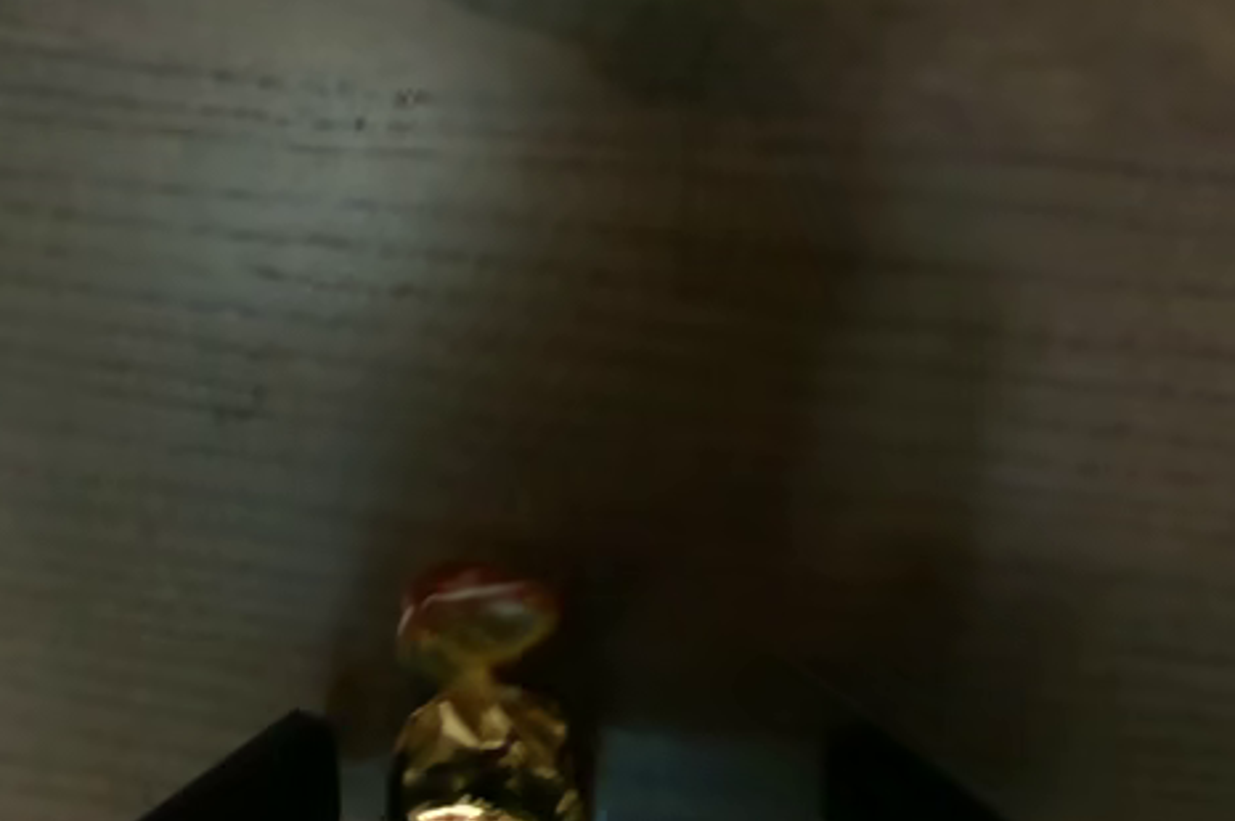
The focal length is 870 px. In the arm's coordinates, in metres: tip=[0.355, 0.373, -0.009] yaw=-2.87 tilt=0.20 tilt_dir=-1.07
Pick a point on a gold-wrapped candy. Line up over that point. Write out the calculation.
Gold-wrapped candy: pixel (486, 801)
Going straight down, the gripper lands at: (594, 719)
Error right in the picture ≈ -0.009 m
Error up in the picture ≈ 0.000 m
Picture right, in the arm's axes = (cos(yaw), sin(yaw)) = (cos(-2.87), sin(-2.87)) = (-0.963, -0.268)
Picture up, in the arm's axes = (-sin(yaw), cos(yaw)) = (0.268, -0.963)
Move = error right × picture right + error up × picture up = -0.009 × (-0.963, -0.268) + 0.000 × (0.268, -0.963) = (0.009, 0.002) m
Goal = tip + move = (0.355, 0.373) + (0.009, 0.002) = (0.364, 0.375) m
Length of the move = √(0.009² + 0.002²) = 0.009 m
Lined up before moving (within 0.02 m)? 0.009 < 0.02, so yes
